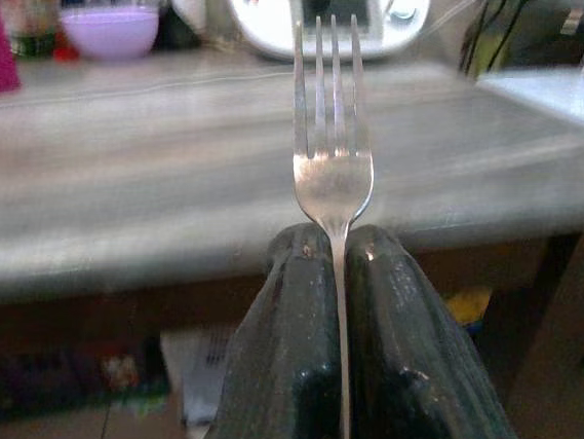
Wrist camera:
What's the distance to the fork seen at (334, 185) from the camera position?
4.6 inches from the camera.

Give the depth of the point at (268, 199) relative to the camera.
That's 9.4 inches.

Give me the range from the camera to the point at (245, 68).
I'd estimate 20.8 inches.

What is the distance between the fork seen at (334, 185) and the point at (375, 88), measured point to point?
Best guess: 14.7 inches.

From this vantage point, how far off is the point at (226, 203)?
Depth: 9.3 inches.

